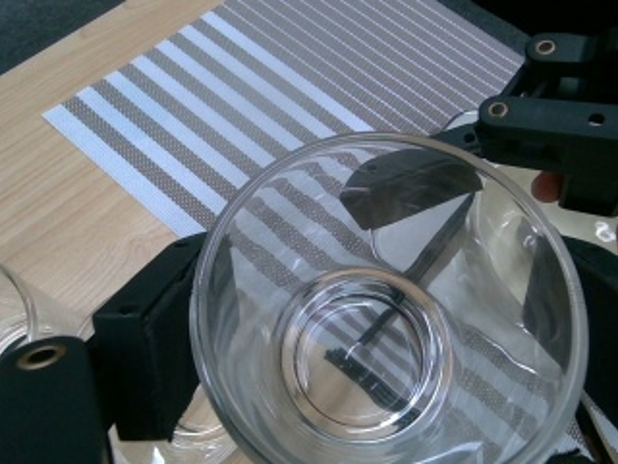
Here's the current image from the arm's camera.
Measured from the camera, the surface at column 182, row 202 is 11 inches away.
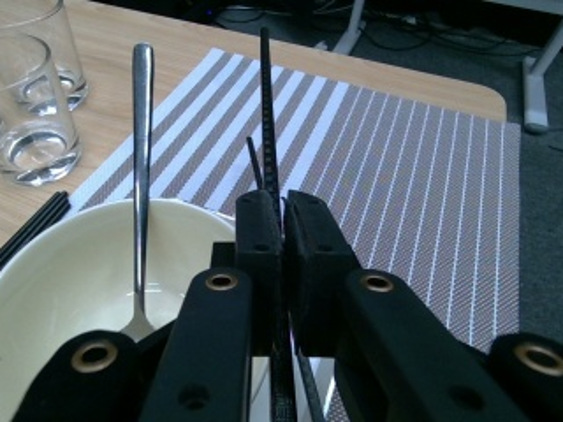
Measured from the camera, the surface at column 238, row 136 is 13 inches away.
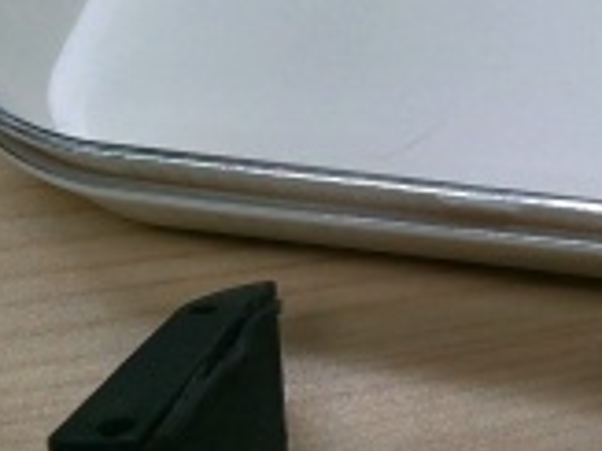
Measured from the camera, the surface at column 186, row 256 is 5 inches away.
